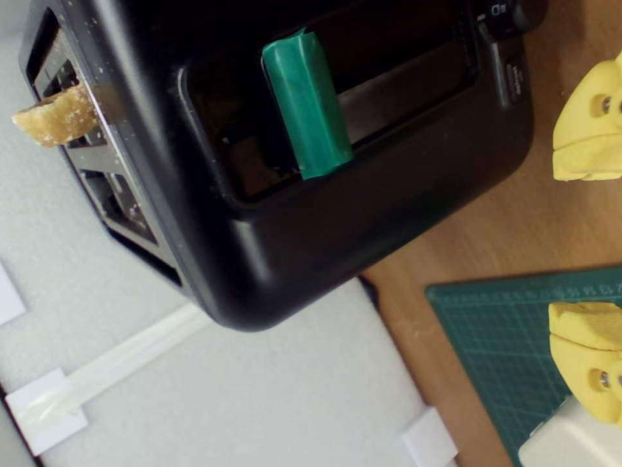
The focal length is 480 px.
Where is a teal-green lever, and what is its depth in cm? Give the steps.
Position in the image: (308, 103)
Edge pixels: (280, 113), (335, 94)
Size in pixels = sqrt((335 - 280)^2 + (113 - 94)^2) = 58 px
Physical size ≈ 2.6 cm
Distance from the camera = focal length * physical size / size in pixels = 480 * 2.6 / 58 = 21.5 cm
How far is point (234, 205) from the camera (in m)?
0.22
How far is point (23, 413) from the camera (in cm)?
52.8
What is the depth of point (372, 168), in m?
0.26
